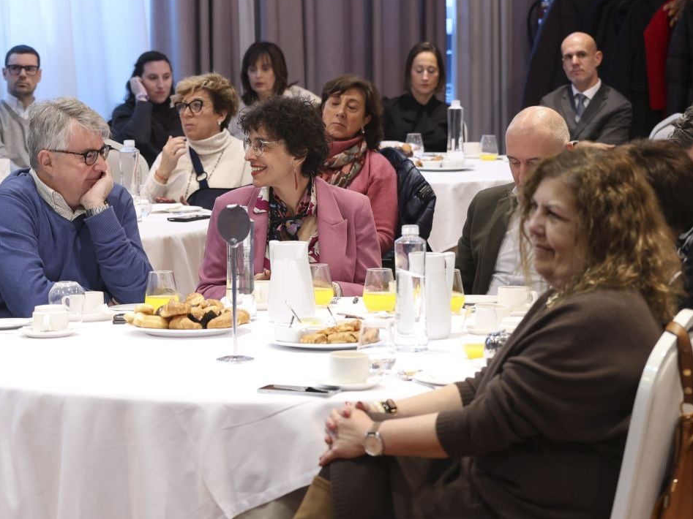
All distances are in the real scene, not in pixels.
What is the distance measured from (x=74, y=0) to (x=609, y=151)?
675cm

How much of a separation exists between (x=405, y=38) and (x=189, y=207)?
458 cm

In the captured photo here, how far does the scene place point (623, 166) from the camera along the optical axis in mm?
2643

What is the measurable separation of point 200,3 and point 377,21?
1412 millimetres

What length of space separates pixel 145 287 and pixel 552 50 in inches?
251

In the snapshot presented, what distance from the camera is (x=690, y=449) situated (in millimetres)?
2520

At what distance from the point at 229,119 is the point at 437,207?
1025 mm

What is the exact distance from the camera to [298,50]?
9917 millimetres

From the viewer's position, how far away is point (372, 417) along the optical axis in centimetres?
277

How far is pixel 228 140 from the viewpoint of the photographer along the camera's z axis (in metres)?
6.61

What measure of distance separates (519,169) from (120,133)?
4.40 m

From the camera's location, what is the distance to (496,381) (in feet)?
8.45

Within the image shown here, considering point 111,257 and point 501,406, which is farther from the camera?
point 111,257

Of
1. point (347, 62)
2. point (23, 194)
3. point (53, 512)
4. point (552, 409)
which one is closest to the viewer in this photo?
point (552, 409)

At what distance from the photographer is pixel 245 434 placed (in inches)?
112

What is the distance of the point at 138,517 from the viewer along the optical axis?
9.56 feet

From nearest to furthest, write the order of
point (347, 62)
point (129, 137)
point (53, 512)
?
1. point (53, 512)
2. point (129, 137)
3. point (347, 62)

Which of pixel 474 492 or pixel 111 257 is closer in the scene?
pixel 474 492

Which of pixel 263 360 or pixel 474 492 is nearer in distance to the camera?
pixel 474 492

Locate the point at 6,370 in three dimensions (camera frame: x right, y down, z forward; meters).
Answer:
(-0.71, 0.23, 3.11)

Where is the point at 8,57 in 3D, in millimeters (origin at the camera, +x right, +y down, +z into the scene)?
(-1902, -1138, 8352)

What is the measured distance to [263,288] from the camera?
12.6ft

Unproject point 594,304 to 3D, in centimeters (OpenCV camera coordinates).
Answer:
(42, 8, 252)
